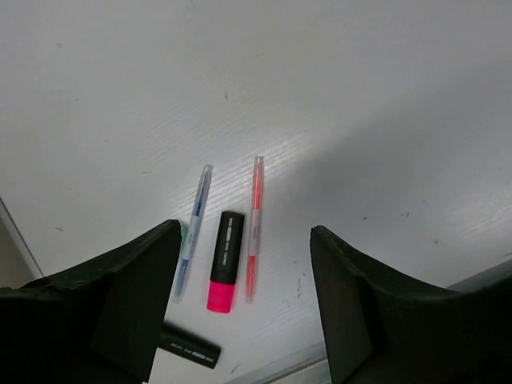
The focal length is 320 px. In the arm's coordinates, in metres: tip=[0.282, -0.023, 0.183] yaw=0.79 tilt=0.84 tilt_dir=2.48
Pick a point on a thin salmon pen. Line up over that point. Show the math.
Thin salmon pen: at (254, 227)
Spot straight below the gripper: (273, 203)
Gap right in the picture: about -0.019 m
Gap up in the picture: about -0.026 m
Picture right, in the arm's axes = (cos(yaw), sin(yaw)) = (cos(0.79), sin(0.79)) = (0.704, 0.710)
Picture up, in the arm's axes = (-sin(yaw), cos(yaw)) = (-0.710, 0.704)
Move = gap right * picture right + gap up * picture up = -0.019 * (0.704, 0.710) + (-0.026) * (-0.710, 0.704) = (0.005, -0.032) m
New position = tip + move = (0.282, -0.023) + (0.005, -0.032) = (0.287, -0.055) m
Distance to move = sqrt(0.005^2 + (-0.032)^2) = 0.032 m
Already lined up (within 0.02 m)? 0.032 >= 0.02, so no
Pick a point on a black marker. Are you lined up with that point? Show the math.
Black marker: at (188, 346)
Spot straight below the gripper: (273, 203)
Gap right in the picture: about -0.090 m
Gap up in the picture: about -0.155 m
Picture right, in the arm's axes = (cos(yaw), sin(yaw)) = (cos(0.79), sin(0.79)) = (0.704, 0.710)
Picture up, in the arm's axes = (-sin(yaw), cos(yaw)) = (-0.710, 0.704)
Move = gap right * picture right + gap up * picture up = -0.090 * (0.704, 0.710) + (-0.155) * (-0.710, 0.704) = (0.047, -0.173) m
New position = tip + move = (0.282, -0.023) + (0.047, -0.173) = (0.329, -0.196) m
Distance to move = sqrt(0.047^2 + (-0.173)^2) = 0.179 m
Lined up (within 0.02 m)? 0.179 >= 0.02, so no
